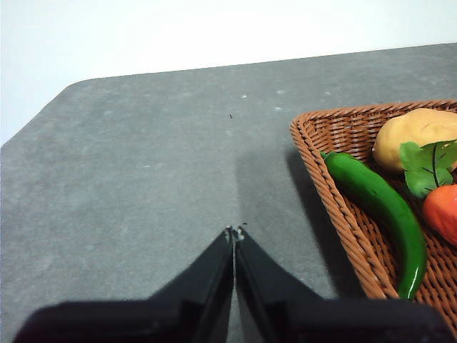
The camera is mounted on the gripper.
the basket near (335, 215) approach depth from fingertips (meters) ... 0.084
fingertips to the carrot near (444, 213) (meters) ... 0.189
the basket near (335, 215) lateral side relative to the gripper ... right
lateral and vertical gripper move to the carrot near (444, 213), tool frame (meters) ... right by 0.155; down by 0.041
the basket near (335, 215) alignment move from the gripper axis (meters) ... right by 0.070; down by 0.035
